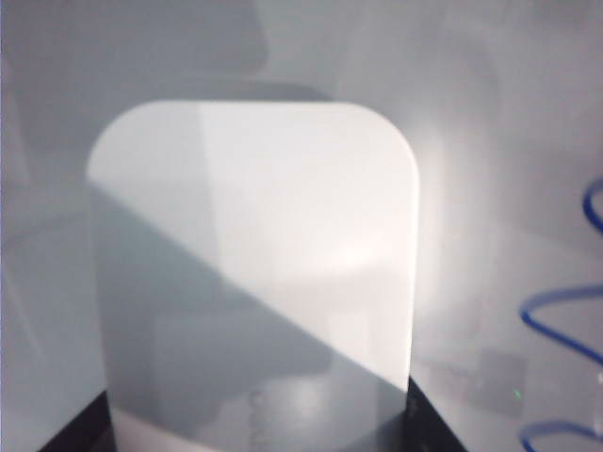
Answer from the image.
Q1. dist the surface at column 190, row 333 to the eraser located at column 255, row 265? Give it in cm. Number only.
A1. 2.0

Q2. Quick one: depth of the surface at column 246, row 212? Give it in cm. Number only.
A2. 8.5

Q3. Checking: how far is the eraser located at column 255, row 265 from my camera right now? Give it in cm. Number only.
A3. 8.7

